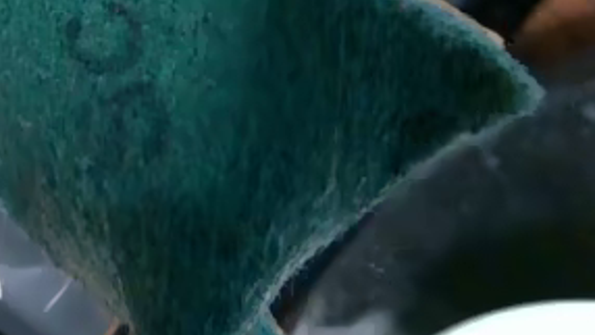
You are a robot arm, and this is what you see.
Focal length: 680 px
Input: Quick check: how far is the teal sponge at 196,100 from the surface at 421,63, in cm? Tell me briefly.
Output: Looks like 2.4 centimetres.
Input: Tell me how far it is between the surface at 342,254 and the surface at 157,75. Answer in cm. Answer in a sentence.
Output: The distance is about 21.9 centimetres.
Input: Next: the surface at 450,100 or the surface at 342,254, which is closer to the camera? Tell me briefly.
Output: Going with the surface at 450,100.
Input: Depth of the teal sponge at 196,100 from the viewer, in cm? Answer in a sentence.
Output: It's about 6.8 centimetres away.
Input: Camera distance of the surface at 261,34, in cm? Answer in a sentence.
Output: The depth is 6.8 centimetres.
